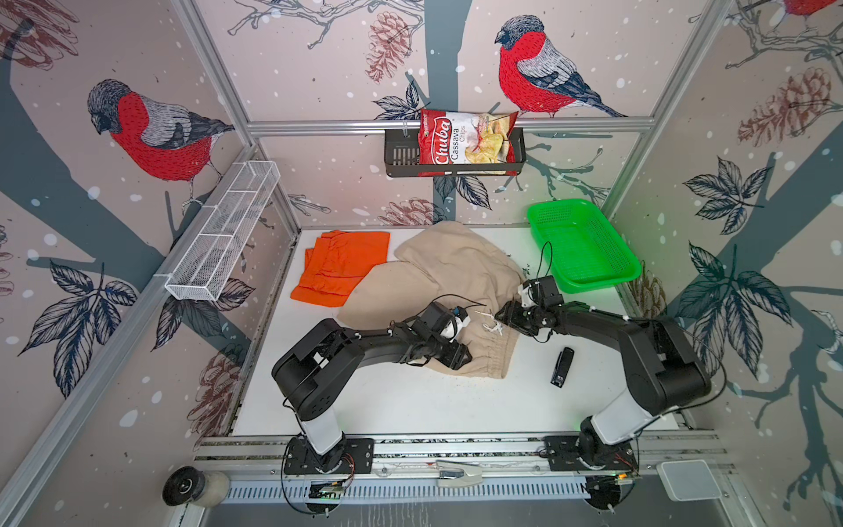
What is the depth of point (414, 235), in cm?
120.4
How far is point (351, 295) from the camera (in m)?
0.990
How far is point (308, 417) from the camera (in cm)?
47.9
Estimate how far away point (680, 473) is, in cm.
70.7
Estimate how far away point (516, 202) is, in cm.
119.7
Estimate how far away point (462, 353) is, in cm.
80.6
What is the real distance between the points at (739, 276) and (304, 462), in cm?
105.9
